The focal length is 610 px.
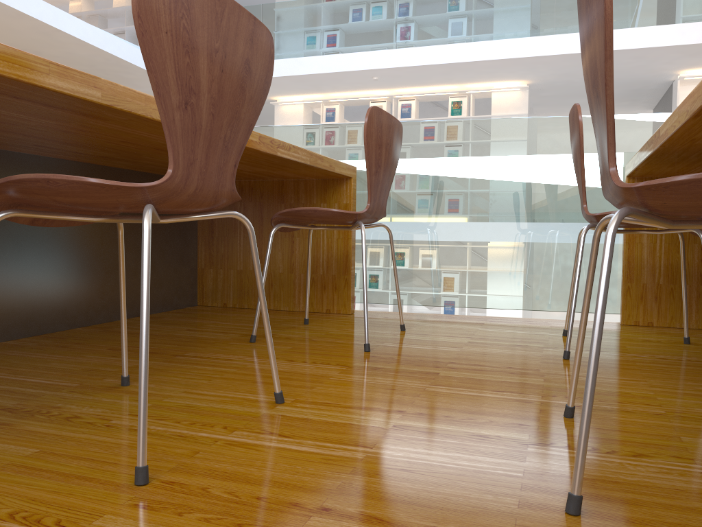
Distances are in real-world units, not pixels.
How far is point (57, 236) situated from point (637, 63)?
692cm

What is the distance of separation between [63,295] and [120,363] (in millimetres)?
617

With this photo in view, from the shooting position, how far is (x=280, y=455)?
89 centimetres

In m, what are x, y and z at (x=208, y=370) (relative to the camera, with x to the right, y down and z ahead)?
(-0.34, 0.25, 1.45)

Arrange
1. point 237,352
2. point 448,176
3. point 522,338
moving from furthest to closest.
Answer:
point 448,176 → point 522,338 → point 237,352

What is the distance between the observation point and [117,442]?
0.94 meters

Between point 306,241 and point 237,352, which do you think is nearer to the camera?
point 237,352

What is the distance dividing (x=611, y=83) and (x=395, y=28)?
280 inches

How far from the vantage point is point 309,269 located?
7.07 feet

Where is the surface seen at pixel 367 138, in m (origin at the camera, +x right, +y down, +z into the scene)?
(0.05, -0.35, 1.70)

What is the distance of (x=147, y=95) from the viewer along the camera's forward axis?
1.24 meters

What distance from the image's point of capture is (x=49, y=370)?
4.64ft

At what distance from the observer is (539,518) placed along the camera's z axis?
706mm

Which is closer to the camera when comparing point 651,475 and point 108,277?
point 651,475

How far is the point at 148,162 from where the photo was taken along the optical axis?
2.02m

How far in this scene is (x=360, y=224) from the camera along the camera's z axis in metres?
1.77

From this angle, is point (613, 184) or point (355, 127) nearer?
point (613, 184)

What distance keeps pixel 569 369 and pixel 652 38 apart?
6103 mm

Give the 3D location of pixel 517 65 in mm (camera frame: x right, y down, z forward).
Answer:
(1955, -2316, 7120)

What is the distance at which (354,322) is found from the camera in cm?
226

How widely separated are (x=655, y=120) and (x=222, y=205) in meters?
1.89

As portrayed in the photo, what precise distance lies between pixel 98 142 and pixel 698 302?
2072 millimetres

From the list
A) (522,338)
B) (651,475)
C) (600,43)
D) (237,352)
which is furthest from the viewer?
(522,338)
